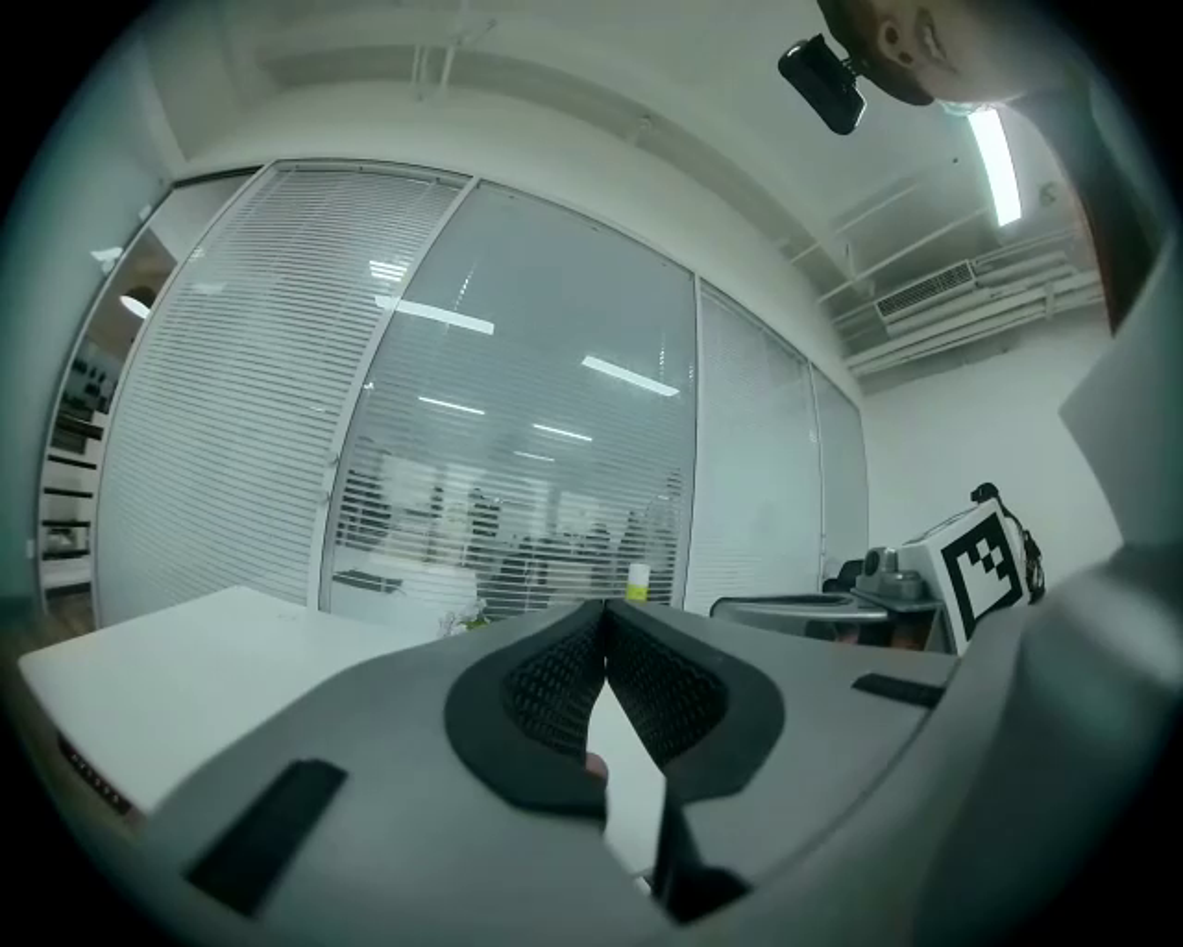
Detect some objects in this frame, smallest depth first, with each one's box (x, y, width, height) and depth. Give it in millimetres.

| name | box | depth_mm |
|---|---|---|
| fluorescent ceiling light | [370, 261, 37, 22] | 628 |
| white bottle yellow cap | [627, 564, 24, 37] | 701 |
| fluorescent ceiling light | [397, 301, 98, 34] | 734 |
| white window blind | [322, 185, 373, 440] | 751 |
| white window blind | [686, 283, 135, 331] | 1117 |
| white window blind | [813, 370, 56, 207] | 1709 |

